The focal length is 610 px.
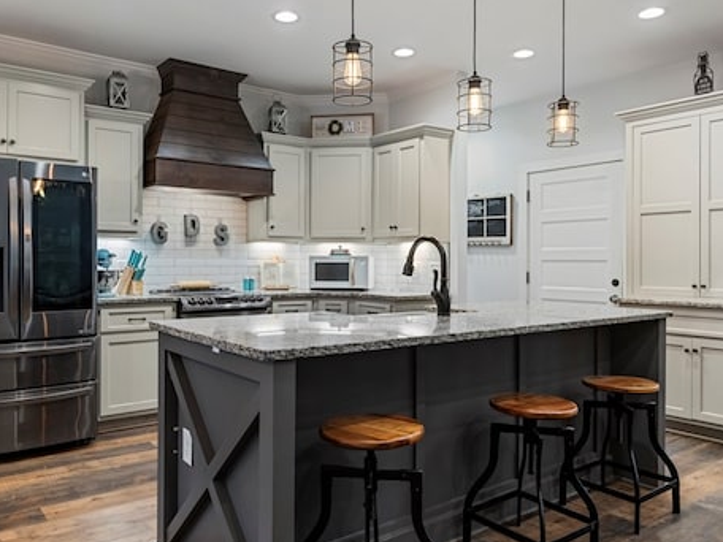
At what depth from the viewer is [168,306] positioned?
14.7 ft

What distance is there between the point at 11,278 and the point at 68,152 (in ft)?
3.39

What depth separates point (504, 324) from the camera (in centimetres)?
265

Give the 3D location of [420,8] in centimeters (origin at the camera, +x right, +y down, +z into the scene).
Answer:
(37, -167, 388)

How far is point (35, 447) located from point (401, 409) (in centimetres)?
257

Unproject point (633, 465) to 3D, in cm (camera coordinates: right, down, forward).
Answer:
(125, 90, 295)

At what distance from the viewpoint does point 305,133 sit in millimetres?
6036

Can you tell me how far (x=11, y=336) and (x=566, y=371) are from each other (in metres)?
3.25

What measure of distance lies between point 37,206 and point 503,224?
4103mm

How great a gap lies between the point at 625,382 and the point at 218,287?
328 centimetres

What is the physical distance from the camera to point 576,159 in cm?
543

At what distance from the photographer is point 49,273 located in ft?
12.4

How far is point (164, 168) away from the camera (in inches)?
182

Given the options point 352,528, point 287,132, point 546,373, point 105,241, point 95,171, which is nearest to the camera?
point 352,528

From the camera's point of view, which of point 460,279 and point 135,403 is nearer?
point 135,403

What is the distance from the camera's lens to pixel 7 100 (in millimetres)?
3909

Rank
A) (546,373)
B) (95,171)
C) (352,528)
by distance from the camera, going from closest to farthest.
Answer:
(352,528)
(546,373)
(95,171)

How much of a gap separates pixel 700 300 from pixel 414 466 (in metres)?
2.83

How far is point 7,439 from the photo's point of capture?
11.9 feet

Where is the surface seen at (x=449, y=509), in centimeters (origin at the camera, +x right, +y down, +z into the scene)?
(38, 104, 274)

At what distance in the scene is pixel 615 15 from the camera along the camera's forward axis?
3.99 meters

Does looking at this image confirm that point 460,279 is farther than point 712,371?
Yes

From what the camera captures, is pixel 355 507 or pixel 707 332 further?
pixel 707 332
